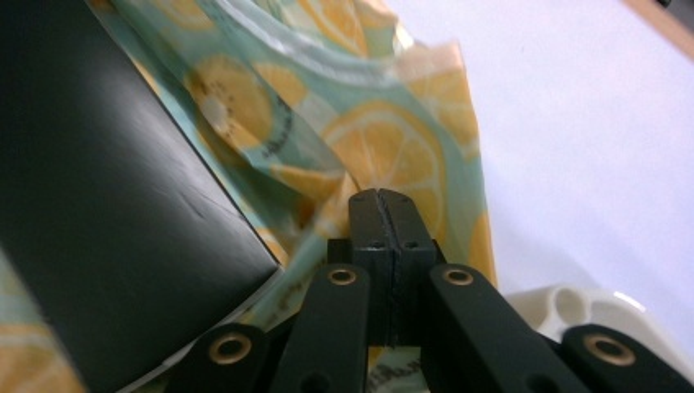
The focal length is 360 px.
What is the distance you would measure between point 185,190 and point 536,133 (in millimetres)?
186

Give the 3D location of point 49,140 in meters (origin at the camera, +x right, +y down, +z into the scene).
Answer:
(-0.076, -0.014, 0.090)

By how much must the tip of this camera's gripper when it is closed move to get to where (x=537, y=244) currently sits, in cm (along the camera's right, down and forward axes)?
(8.5, 1.7, 6.2)

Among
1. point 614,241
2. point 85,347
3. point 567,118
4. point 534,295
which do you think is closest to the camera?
point 85,347

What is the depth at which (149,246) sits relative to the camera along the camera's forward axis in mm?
87

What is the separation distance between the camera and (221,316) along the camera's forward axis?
8.5cm

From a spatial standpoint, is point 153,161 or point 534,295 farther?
point 534,295

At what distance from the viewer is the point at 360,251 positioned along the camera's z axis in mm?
79

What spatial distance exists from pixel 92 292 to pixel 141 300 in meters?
0.011

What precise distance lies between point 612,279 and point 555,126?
87 millimetres

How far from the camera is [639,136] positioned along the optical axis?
21.7cm

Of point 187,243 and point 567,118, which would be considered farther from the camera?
point 567,118

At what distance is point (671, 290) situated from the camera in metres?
0.181

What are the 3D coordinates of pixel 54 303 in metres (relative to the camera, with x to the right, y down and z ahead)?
(-0.065, 0.024, 0.078)

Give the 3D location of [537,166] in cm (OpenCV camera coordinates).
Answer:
(10.4, -1.6, 19.2)

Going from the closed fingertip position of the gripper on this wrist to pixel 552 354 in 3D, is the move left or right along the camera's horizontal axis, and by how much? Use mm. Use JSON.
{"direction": "right", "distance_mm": 21}

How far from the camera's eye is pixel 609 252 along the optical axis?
182 millimetres

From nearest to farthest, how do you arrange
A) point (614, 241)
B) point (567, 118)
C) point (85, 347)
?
point (85, 347)
point (614, 241)
point (567, 118)

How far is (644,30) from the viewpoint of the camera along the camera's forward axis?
0.257m

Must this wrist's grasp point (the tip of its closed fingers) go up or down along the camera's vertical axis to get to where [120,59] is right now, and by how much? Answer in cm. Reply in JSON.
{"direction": "up", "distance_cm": 4.6}

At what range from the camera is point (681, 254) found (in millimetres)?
191

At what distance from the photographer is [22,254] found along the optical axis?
0.080 m

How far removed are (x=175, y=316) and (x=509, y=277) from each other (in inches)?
5.62

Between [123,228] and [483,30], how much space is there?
224 millimetres

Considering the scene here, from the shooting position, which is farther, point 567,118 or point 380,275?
point 567,118

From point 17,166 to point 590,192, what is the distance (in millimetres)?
239

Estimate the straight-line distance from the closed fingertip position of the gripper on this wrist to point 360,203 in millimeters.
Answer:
13
